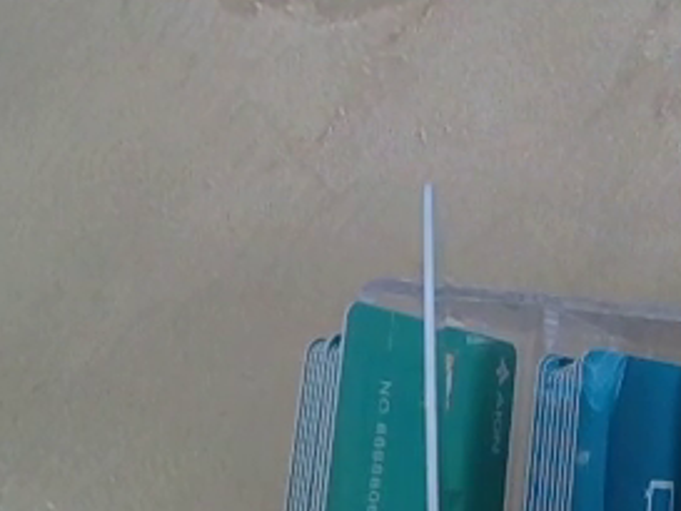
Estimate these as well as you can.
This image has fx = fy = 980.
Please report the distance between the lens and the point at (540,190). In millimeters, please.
about 235 millimetres
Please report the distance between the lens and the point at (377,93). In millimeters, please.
about 254 millimetres
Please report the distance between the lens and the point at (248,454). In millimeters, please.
about 245 millimetres
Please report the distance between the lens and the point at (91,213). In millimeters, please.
about 274 millimetres
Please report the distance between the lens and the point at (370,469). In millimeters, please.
about 159 millimetres
